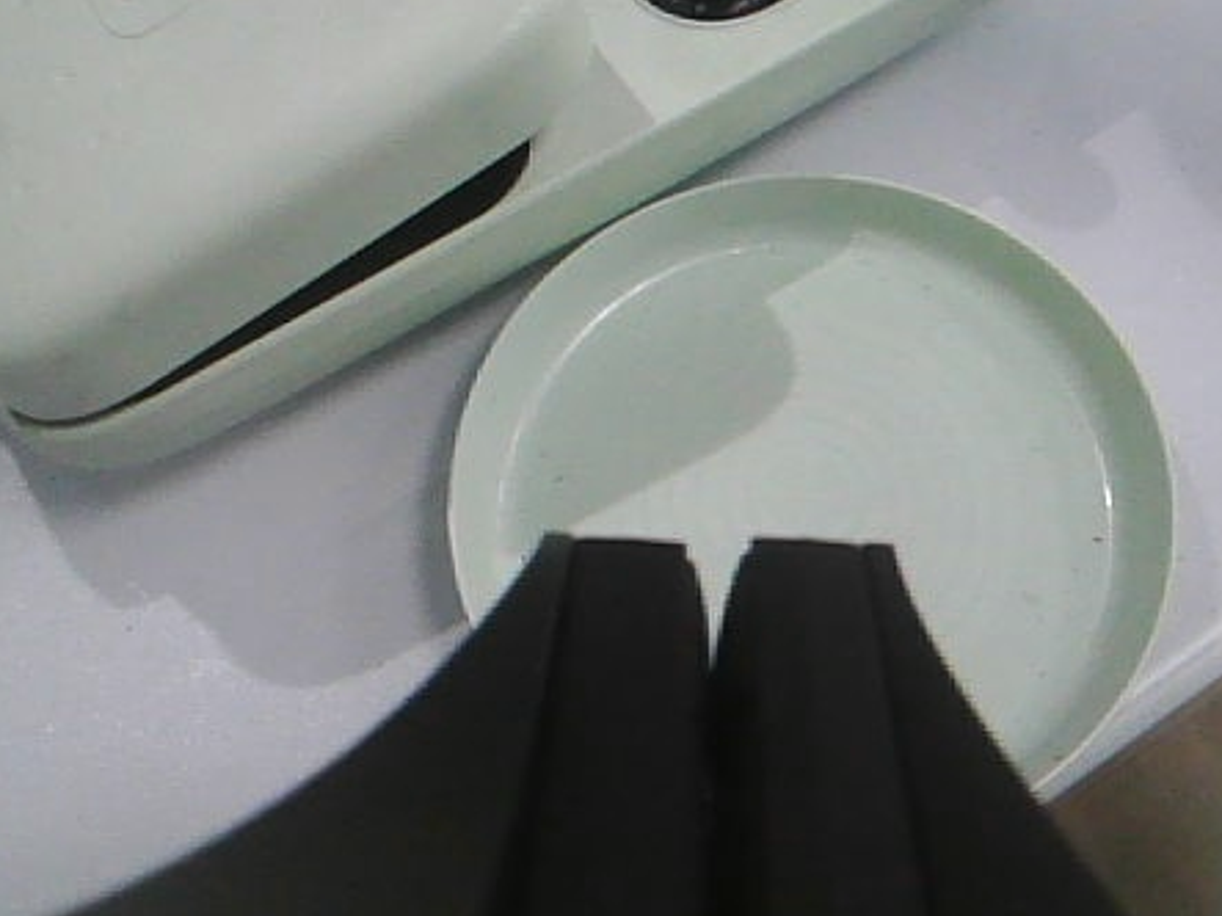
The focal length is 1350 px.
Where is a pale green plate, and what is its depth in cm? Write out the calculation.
Position in the image: (823, 357)
Endpoints: (495, 345), (1170, 544)
Size in the image = √((1170 − 495)² + (544 − 345)²) = 704 px
Real size ≈ 18.1 cm
Depth = focal length × real size / size in the image = 1350 × 18.1 / 704 = 34.7 cm
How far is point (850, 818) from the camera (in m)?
0.078
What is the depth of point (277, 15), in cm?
30.1
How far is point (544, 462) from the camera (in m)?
0.362
